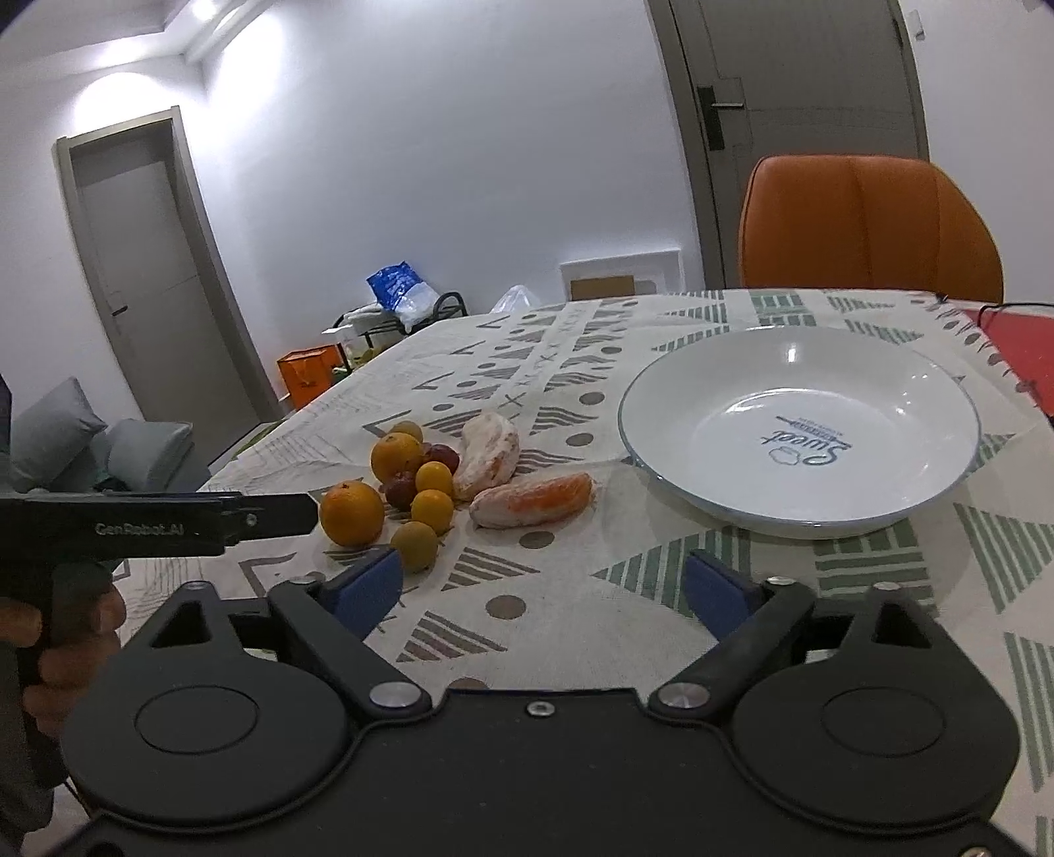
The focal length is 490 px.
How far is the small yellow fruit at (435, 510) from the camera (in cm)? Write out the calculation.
Actual span ≈ 2.5 cm
Edge pixels: (414, 498), (451, 520)
Span in the image = √((451 − 414)² + (520 − 498)²) = 43 px
Distance from the camera = focal length × actual span ÷ span in the image = 490 × 2.5 ÷ 43 = 28.5 cm
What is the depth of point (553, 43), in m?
1.333
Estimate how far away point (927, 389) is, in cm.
22.6
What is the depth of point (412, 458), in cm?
31.9
